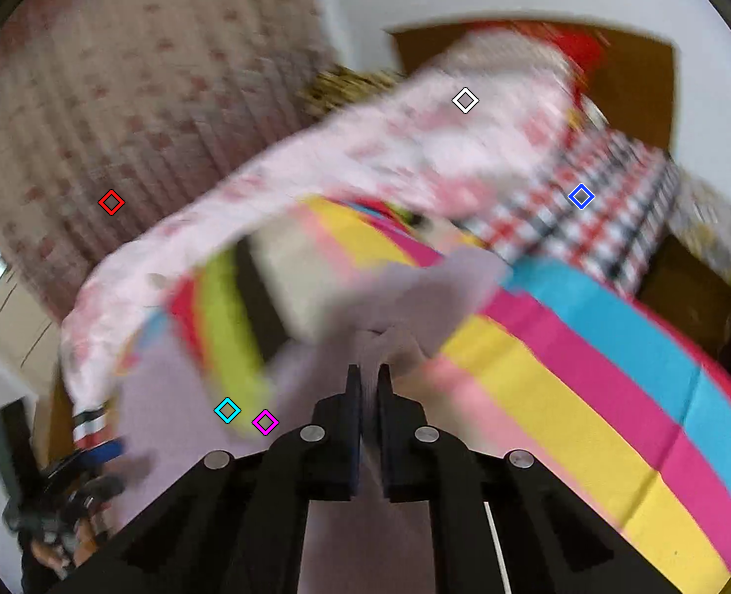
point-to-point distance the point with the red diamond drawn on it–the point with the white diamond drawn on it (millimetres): 1771
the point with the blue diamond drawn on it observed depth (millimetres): 561
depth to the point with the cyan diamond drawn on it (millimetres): 221
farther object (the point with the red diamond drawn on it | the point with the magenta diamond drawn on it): point with the red diamond drawn on it
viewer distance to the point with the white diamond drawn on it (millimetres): 764
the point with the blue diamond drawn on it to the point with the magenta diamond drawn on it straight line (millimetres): 759
